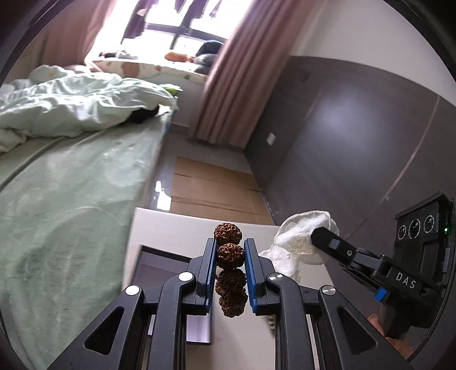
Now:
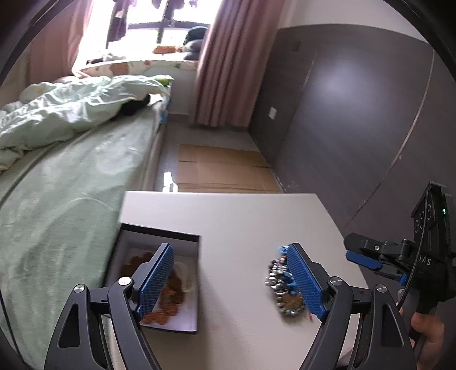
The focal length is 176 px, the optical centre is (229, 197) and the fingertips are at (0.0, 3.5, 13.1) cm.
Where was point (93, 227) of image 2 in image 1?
[103, 239]
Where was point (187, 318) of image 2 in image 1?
[195, 330]
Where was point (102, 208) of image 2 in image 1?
[111, 221]
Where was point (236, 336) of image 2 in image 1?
[235, 348]
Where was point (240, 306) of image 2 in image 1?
[239, 323]
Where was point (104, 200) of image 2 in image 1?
[113, 213]
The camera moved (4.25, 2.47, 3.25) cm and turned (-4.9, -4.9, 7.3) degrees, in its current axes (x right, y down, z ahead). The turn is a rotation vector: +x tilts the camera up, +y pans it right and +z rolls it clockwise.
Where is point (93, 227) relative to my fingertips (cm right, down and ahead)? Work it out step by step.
Match in image 1: (103, 239)
Lens distortion: too large to triangulate
Depth by eye ≈ 22.0 cm
Right of the camera ≈ -22.1 cm
Down from the camera ≈ 4.8 cm
Offset = (right, down, depth) − fingertips = (-22.1, 4.8, 22.0) − (0.0, 3.5, 13.1) = (-22.1, 1.3, 8.9) cm
If I closed now, would that point be between the fingertips? no
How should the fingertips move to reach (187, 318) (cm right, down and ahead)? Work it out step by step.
Match in image 1: (195, 330)
Lens distortion: too large to triangulate
Depth by eye ≈ 16.8 cm
Right of the camera ≈ -4.9 cm
Down from the camera ≈ 14.3 cm
Offset = (right, down, depth) − fingertips = (-4.9, 14.3, 16.8) − (0.0, 3.5, 13.1) = (-4.9, 10.8, 3.7) cm
If I closed now, would that point be between the fingertips? no
